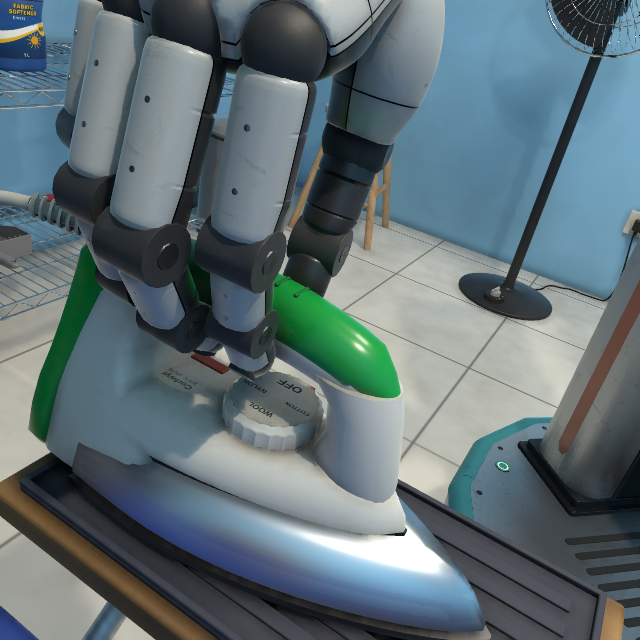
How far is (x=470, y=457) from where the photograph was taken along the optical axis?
0.863m

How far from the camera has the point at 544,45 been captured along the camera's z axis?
2029 millimetres

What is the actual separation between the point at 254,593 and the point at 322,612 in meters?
0.031

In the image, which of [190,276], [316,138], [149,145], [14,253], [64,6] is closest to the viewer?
[149,145]

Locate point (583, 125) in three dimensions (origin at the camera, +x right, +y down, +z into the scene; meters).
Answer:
(0.918, -0.677, 2.051)

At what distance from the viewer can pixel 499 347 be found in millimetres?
1725

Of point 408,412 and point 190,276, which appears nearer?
point 190,276

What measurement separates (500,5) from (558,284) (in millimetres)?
1023

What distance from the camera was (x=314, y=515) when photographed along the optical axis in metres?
0.257

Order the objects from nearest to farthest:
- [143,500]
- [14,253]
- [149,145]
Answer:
1. [149,145]
2. [143,500]
3. [14,253]

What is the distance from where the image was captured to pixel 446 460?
124.2 centimetres

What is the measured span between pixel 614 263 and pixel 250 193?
226.5cm

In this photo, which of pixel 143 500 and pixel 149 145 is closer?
pixel 149 145

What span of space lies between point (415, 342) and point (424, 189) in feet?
3.229

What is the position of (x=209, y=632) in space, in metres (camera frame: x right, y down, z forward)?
(-0.047, 0.132, 0.249)

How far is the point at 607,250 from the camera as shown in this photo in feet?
7.050

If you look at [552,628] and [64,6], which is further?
[64,6]

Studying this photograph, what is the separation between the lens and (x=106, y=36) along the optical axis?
7.24 inches

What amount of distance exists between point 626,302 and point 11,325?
1269mm

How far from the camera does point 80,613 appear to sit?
816 mm

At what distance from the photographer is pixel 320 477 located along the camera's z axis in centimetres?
25.7

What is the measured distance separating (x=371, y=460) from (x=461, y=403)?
1245 mm

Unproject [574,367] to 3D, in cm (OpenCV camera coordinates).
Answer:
(73.7, 13.7, 170.5)
